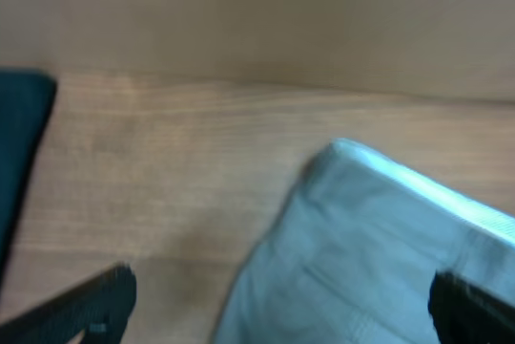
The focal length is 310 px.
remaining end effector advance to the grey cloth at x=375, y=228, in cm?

Estimated 14.6 centimeters.

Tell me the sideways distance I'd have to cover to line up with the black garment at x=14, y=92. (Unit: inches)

Probably 9.2 inches left.

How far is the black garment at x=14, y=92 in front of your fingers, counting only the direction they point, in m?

Something like 0.199 meters.

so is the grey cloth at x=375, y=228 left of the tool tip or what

no

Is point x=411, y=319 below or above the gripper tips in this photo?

Point x=411, y=319 appears below the gripper tips in the photo.

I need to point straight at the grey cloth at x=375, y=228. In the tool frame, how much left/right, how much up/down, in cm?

Go 7.8 centimeters right and 8.7 centimeters down.

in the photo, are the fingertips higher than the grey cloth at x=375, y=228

No.

